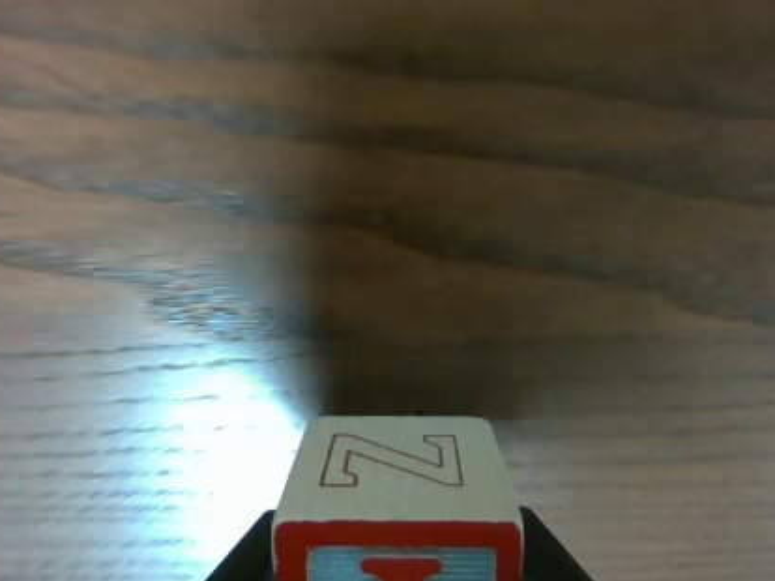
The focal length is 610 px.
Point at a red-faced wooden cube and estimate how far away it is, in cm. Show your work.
Location: (399, 521)
Edges: (274, 546), (521, 546)
Span in the image = 521 - 274 = 247 px
Physical span: about 3.0 cm
Distance = focal length * physical span / span in the image = 610 * 3.0 / 247 = 7.4 cm
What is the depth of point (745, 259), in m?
0.11
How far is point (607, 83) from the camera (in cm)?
9.8
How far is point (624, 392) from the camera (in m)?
0.11
